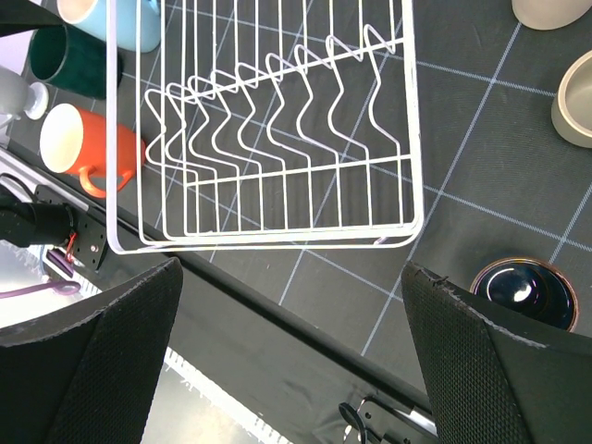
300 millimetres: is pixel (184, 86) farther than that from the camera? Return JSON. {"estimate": true}
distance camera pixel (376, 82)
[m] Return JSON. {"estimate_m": 0.365}
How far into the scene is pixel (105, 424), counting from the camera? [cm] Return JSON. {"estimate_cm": 9.0}
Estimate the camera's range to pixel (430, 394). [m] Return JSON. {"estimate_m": 0.116}
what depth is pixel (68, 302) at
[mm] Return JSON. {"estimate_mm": 567}
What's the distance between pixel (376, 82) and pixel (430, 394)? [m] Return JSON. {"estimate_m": 0.319}
